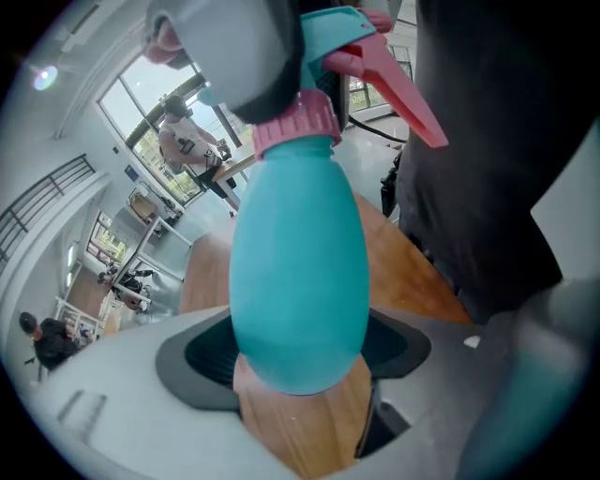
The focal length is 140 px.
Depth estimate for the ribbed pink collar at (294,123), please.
The camera sees the ribbed pink collar at (294,123) at a depth of 0.063 m.
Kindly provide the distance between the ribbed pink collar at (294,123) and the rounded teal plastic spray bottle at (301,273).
The distance separating the ribbed pink collar at (294,123) and the rounded teal plastic spray bottle at (301,273) is roughly 0.076 m.
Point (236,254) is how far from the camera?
The scene depth at point (236,254) is 0.074 m.
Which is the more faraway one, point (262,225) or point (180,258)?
Comparing how far point (262,225) and point (180,258) are from the camera, the farther is point (180,258).
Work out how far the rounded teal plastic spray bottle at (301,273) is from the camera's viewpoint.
The depth of the rounded teal plastic spray bottle at (301,273) is 0.064 m.
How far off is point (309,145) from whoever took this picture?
Point (309,145) appears at a camera distance of 0.066 m.
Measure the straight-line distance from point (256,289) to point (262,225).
The vector from point (256,289) to point (262,225) has a length of 0.032 m.
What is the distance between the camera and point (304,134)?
The camera sees point (304,134) at a depth of 0.064 m.
